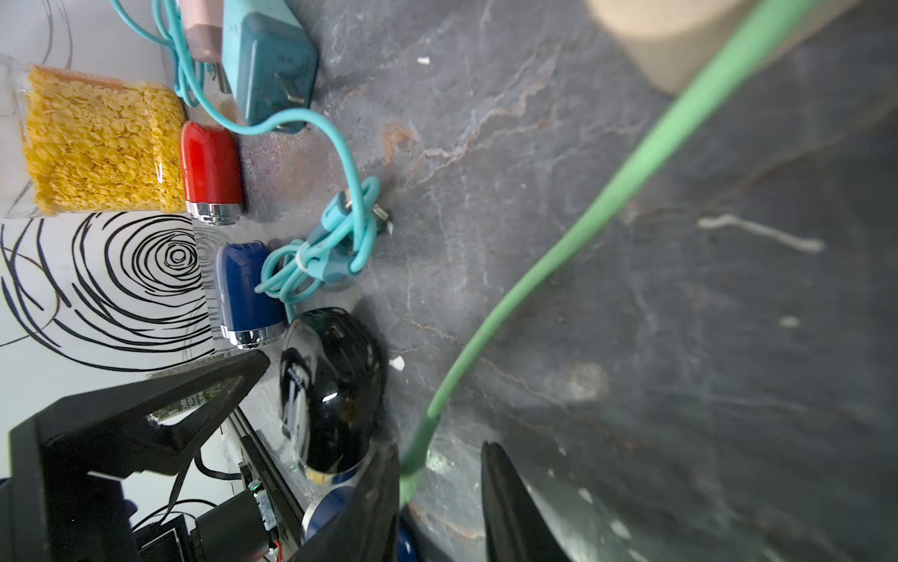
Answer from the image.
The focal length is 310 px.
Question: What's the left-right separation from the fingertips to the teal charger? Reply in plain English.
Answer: It's 7.0 cm to the left.

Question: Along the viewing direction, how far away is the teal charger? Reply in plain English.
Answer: Somewhere near 12.8 cm.

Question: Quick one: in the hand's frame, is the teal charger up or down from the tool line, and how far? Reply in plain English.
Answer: Go 10.7 cm up.

